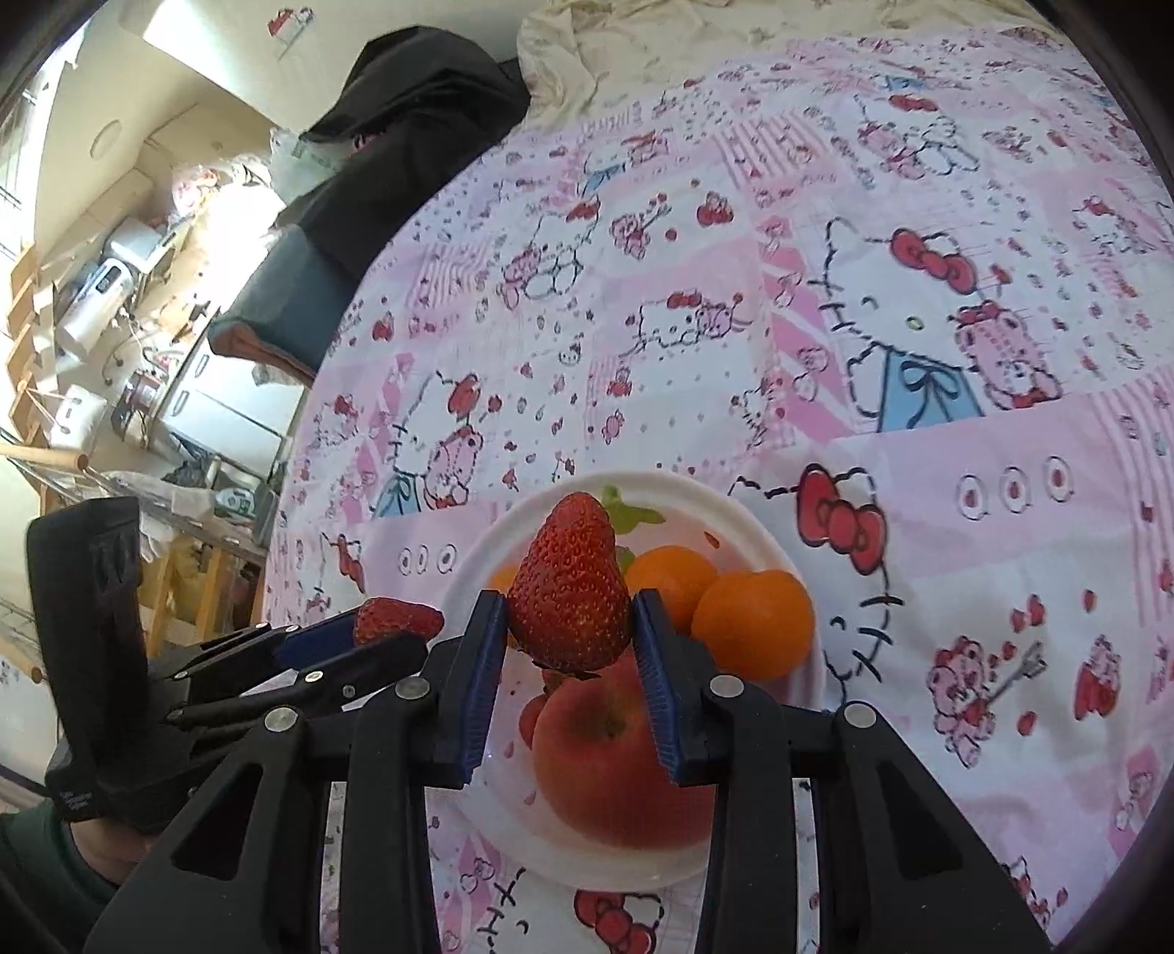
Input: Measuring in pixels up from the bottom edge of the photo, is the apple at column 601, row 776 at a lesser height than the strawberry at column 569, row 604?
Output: yes
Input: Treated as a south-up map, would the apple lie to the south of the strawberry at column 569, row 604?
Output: no
